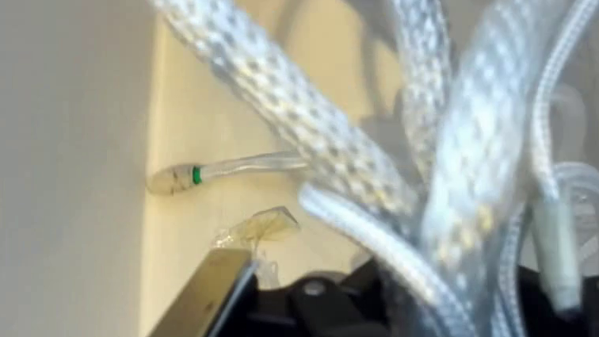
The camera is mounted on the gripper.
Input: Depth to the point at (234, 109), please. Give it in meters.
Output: about 0.300 meters
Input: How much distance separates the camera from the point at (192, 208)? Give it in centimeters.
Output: about 32.3 centimeters
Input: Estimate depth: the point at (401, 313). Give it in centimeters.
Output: about 13.5 centimeters
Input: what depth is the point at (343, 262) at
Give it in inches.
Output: about 11.7 inches
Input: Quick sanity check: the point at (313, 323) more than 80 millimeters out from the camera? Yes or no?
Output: yes
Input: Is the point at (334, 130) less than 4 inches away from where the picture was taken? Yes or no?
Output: no
